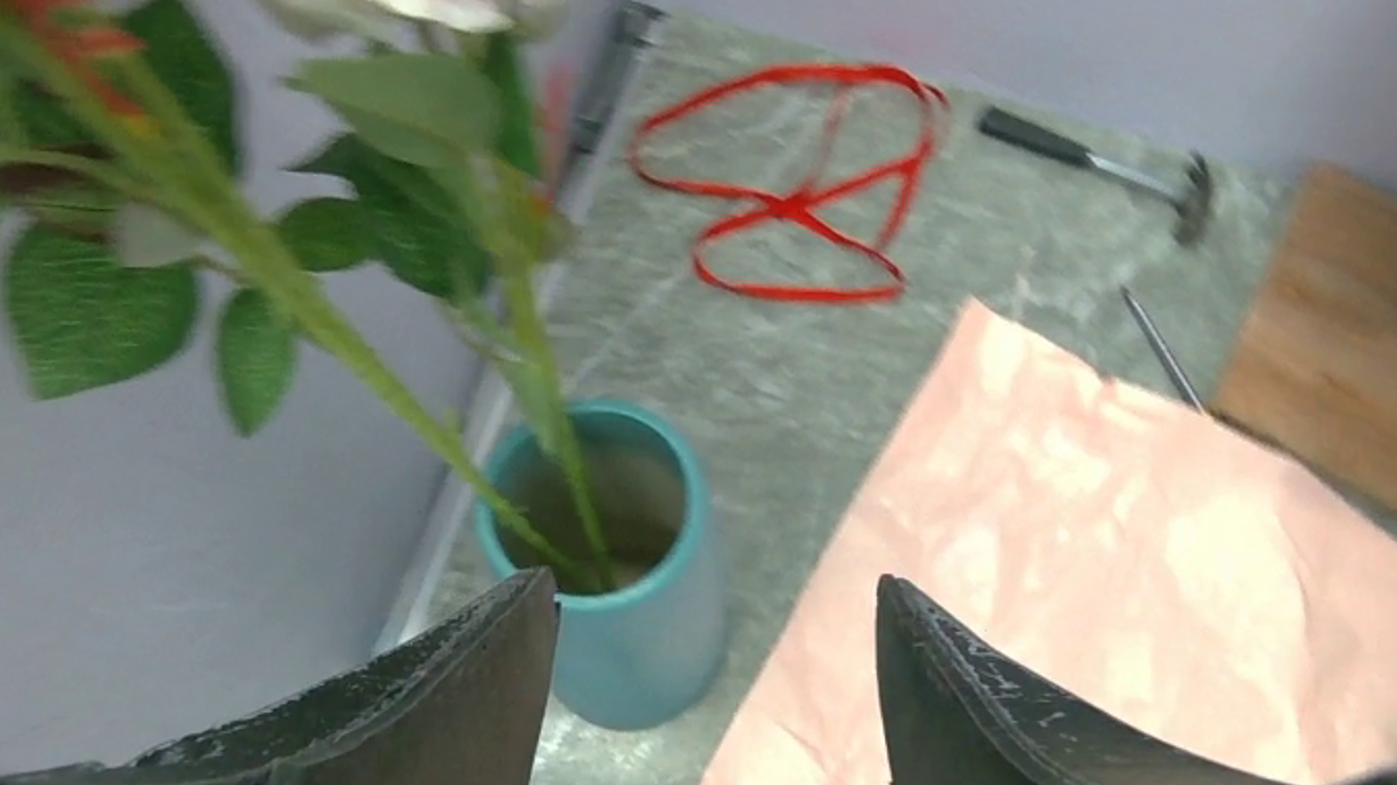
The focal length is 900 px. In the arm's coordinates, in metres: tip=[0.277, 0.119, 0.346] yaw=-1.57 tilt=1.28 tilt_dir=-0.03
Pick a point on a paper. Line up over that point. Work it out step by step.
Paper: pixel (1134, 545)
Where the gripper would land: (683, 773)
Offset right in the picture: about 0.250 m
Offset up in the picture: about 0.125 m
Picture right, in the arm's axes = (cos(yaw), sin(yaw)) = (cos(-1.57), sin(-1.57)) = (0.001, -1.000)
Picture up, in the arm's axes = (-sin(yaw), cos(yaw)) = (1.000, 0.001)
Move = offset right * picture right + offset up * picture up = 0.250 * (0.001, -1.000) + 0.125 * (1.000, 0.001) = (0.125, -0.250) m
Goal = tip + move = (0.277, 0.119) + (0.125, -0.250) = (0.402, -0.131) m
Length of the move = sqrt(0.125^2 + (-0.250)^2) = 0.280 m
Lined up before the move (within 0.02 m)? 0.280 >= 0.02, so no
